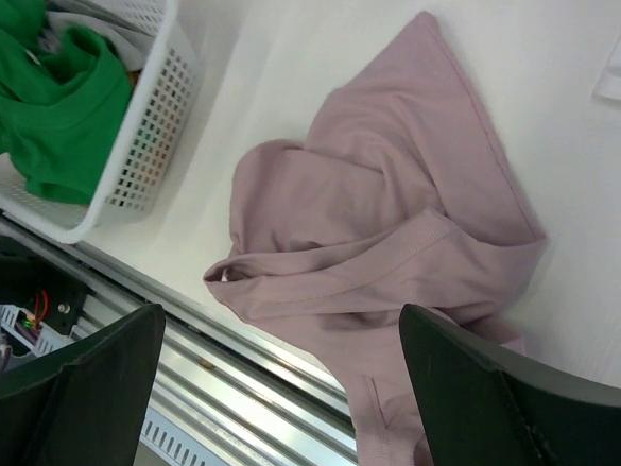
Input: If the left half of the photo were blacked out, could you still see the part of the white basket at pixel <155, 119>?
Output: No
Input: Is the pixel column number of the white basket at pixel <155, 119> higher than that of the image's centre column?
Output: No
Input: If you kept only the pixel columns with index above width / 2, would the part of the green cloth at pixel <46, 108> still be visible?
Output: No
